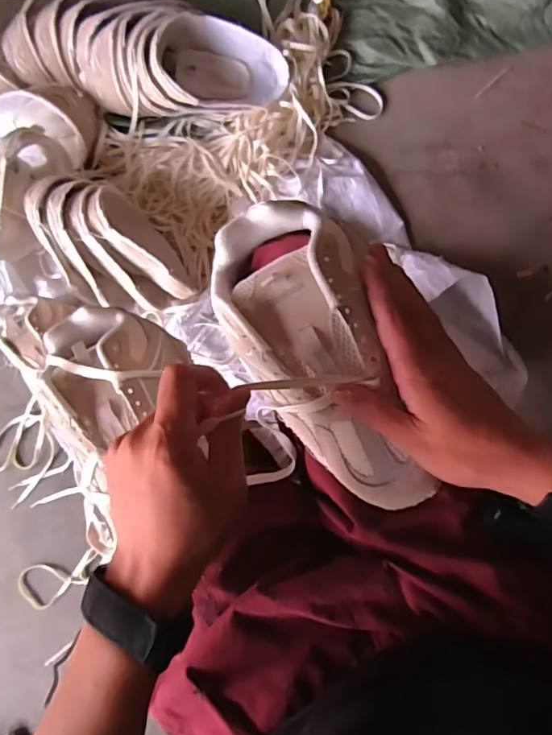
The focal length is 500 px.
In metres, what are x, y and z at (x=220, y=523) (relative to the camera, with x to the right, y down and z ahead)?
(-0.032, 0.089, 0.293)

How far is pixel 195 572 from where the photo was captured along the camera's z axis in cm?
29.4

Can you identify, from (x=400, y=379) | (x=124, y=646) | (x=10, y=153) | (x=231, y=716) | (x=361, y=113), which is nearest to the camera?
(x=124, y=646)

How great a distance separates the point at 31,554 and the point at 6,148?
710 mm

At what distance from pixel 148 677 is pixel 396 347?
0.817ft

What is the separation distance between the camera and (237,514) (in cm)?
30.2

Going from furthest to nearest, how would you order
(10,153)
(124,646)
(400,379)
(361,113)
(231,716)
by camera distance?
(361,113) → (10,153) → (231,716) → (400,379) → (124,646)

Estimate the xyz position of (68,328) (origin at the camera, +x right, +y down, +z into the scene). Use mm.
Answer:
(-197, -38, 475)

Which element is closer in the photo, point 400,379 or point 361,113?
point 400,379

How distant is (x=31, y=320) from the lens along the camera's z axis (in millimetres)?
838

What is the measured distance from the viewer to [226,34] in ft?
2.783

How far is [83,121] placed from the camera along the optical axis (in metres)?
0.883

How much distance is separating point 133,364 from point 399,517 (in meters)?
0.248

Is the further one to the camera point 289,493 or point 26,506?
point 26,506

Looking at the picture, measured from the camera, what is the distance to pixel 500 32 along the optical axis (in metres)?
0.886

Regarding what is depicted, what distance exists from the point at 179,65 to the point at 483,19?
54.6 cm

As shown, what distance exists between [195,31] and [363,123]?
1.092 feet

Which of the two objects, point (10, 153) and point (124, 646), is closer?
point (124, 646)

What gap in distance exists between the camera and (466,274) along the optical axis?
77.1 cm

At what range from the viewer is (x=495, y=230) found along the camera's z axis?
860 millimetres

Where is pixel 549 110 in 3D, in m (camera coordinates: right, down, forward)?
(0.474, -0.447, 0.866)

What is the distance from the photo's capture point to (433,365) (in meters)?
0.339

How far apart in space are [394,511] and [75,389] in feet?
0.923
